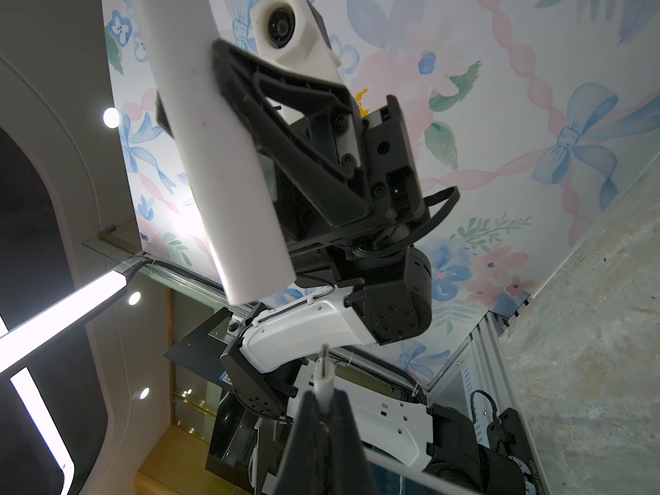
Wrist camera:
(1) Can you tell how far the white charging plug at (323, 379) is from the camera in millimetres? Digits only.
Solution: 93
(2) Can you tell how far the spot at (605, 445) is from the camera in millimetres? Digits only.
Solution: 307
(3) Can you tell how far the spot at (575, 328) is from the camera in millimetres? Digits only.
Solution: 394
